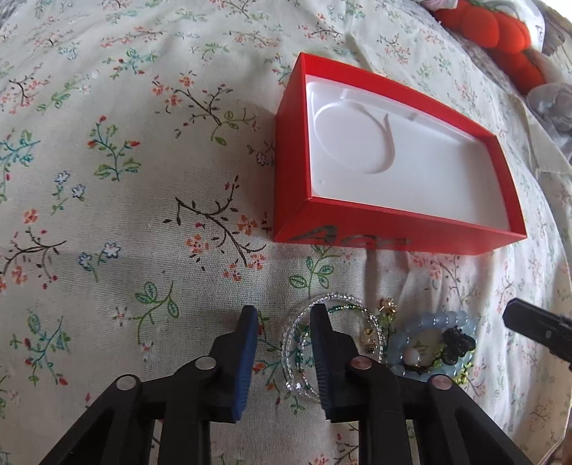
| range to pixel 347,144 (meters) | 0.13 |
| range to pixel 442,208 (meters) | 0.14 |
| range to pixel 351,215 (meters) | 0.11 |
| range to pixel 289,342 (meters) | 0.13 |
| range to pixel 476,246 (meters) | 0.15 |
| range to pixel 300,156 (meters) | 0.10 |
